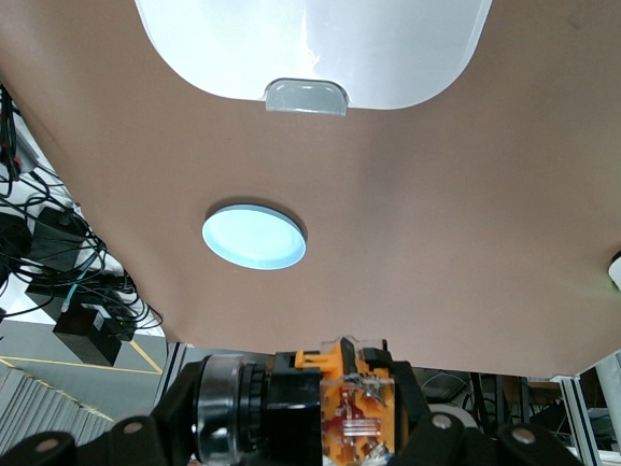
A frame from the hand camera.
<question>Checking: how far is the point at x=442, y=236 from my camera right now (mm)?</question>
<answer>706 millimetres.</answer>
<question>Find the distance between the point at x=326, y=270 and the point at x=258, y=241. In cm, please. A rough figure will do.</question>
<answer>16 centimetres.</answer>
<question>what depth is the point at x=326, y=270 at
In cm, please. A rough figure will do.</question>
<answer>85 centimetres.</answer>
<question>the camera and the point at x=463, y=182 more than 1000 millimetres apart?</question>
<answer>No.</answer>
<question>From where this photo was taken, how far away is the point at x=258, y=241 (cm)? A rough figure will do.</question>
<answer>77 centimetres.</answer>
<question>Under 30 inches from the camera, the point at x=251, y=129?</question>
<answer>Yes.</answer>
